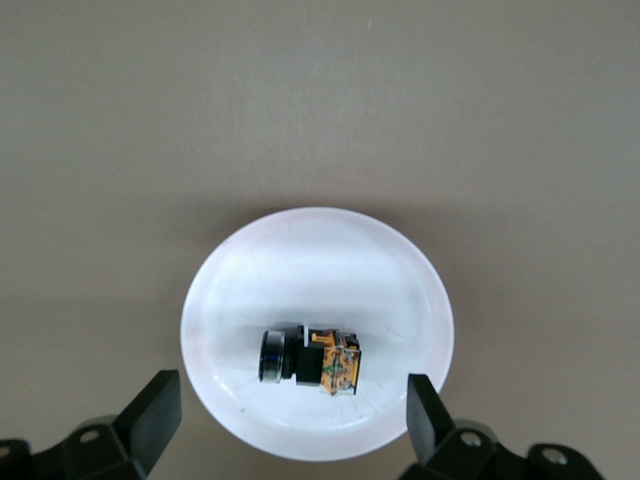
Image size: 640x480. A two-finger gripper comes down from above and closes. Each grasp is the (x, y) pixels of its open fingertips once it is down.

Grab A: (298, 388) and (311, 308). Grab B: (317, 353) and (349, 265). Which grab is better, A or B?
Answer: A

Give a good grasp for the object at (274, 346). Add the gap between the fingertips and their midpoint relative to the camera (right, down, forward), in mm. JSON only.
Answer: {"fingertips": [[247, 343], [370, 368]], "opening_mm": 90, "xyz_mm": [-9, 82, 276]}

